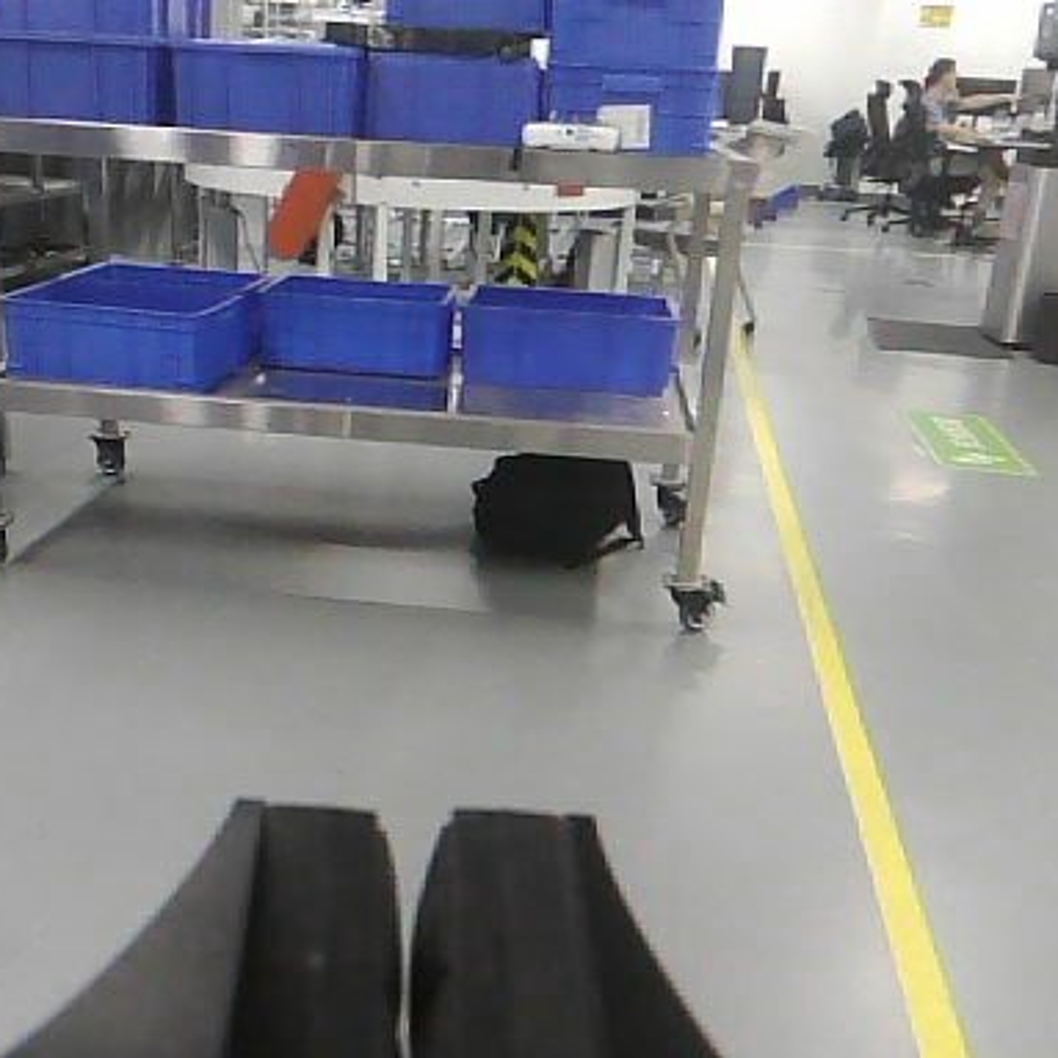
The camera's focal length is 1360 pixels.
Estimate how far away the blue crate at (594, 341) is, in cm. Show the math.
Actual size ≈ 42.6 cm
Edge pixels: (466, 333), (676, 347)
Apparent size = √((676 - 466)² + (347 - 333)²) = 210 px
Distance from the camera = focal length × actual size / apparent size = 1360 × 42.6 / 210 = 275.9 cm
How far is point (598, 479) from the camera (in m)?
2.894
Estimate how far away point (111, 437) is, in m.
3.346
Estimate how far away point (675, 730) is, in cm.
218.0
